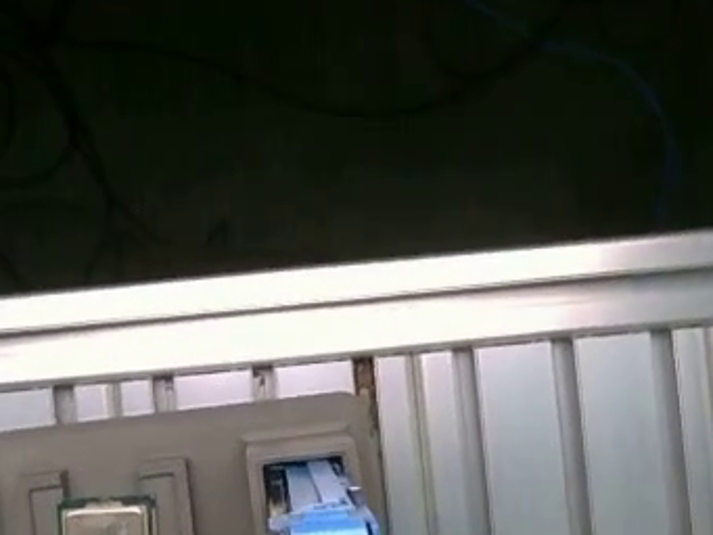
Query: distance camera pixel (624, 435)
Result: Approximately 337mm
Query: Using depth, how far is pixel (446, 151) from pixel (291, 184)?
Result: Approximately 221mm
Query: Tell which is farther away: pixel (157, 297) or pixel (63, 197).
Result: Pixel (63, 197)
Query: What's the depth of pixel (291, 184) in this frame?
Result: Approximately 1161mm
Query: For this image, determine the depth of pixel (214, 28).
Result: Approximately 1167mm
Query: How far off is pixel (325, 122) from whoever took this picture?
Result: Approximately 1174mm
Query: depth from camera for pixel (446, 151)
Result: Approximately 1191mm
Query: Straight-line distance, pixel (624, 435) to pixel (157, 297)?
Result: Approximately 193mm
